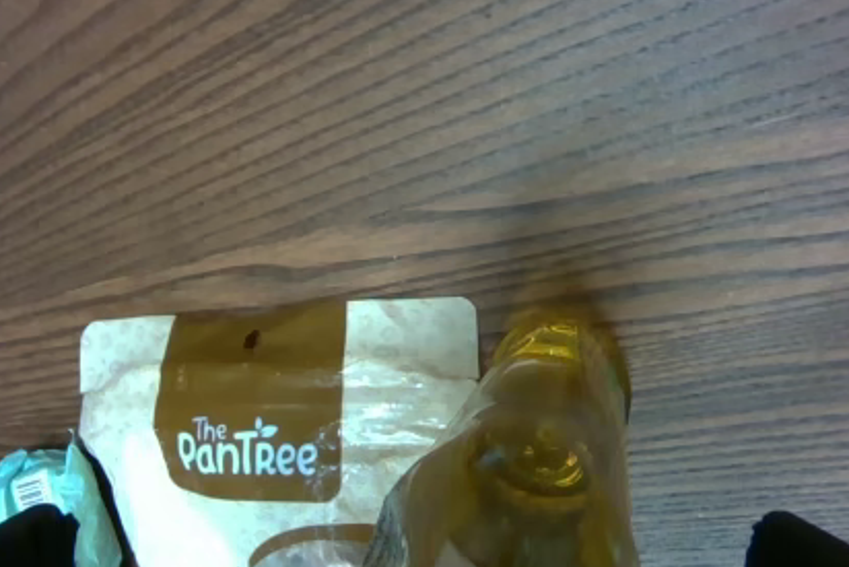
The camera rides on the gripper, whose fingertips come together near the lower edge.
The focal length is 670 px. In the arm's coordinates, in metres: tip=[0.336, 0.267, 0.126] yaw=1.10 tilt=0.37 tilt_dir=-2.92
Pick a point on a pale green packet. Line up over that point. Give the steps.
Pale green packet: at (38, 477)
Where the gripper would land: (526, 347)
Offset right in the image ≈ -0.178 m
Offset up in the image ≈ -0.054 m
Image right, in the arm's axes = (cos(yaw), sin(yaw)) = (cos(1.10), sin(1.10)) = (0.454, 0.891)
Image up, in the arm's axes = (-sin(yaw), cos(yaw)) = (-0.891, 0.454)
Move = offset right × image right + offset up × image up = -0.178 × (0.454, 0.891) + (-0.054) × (-0.891, 0.454) = (-0.033, -0.183) m
New position = tip + move = (0.336, 0.267) + (-0.033, -0.183) = (0.303, 0.084) m
Length of the move = √((-0.033)² + (-0.183)²) = 0.186 m
Lined up already (within 0.02 m)? 0.186 ≥ 0.02, so no
